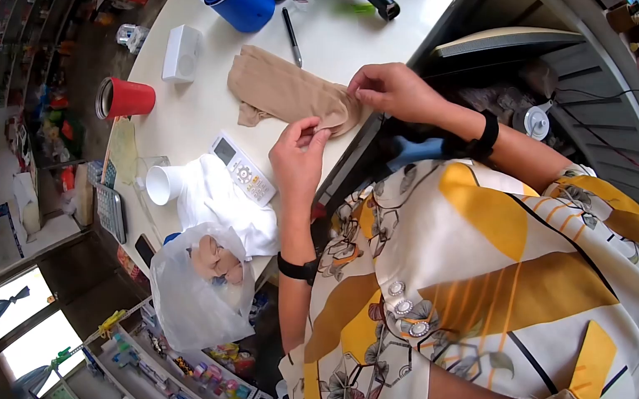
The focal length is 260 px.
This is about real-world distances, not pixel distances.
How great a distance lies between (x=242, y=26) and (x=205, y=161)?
0.263 m

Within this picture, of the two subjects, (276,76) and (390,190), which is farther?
(276,76)

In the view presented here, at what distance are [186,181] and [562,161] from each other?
24.82 inches

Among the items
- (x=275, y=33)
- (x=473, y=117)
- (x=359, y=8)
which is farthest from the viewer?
(x=275, y=33)

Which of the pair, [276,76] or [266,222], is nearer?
[276,76]

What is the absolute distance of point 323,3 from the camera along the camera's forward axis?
35.2 centimetres

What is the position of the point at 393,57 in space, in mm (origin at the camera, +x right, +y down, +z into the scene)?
(119, -231, 360)

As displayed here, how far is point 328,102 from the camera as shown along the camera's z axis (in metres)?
0.371

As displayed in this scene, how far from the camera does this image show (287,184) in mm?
347

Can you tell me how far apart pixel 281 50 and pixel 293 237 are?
31.7 cm

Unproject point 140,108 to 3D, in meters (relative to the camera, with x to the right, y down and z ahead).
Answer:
(-0.417, -0.207, 0.460)

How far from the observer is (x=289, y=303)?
0.361 metres

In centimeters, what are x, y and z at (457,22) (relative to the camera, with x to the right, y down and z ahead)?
(50.1, -65.3, 67.2)

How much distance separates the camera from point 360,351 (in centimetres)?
19.0

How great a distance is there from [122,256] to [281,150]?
237.7cm

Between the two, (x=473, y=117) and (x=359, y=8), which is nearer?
(x=473, y=117)

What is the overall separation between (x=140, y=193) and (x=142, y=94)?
0.843ft

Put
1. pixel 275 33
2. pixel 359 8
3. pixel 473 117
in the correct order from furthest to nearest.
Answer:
pixel 275 33, pixel 359 8, pixel 473 117

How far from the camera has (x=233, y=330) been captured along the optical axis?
0.467m

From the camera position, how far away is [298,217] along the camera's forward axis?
353mm

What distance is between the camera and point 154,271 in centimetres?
37.4

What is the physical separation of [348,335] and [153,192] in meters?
0.438

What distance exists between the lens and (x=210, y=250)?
0.459m
